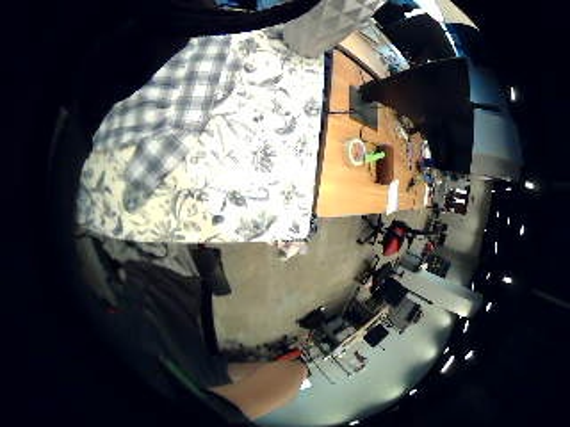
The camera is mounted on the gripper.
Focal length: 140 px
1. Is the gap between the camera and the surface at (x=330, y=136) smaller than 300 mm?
no
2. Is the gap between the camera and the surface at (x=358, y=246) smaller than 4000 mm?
yes
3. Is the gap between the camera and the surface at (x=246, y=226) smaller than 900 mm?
yes
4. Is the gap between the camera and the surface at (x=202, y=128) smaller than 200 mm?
no
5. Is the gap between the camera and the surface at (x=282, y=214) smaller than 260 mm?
no
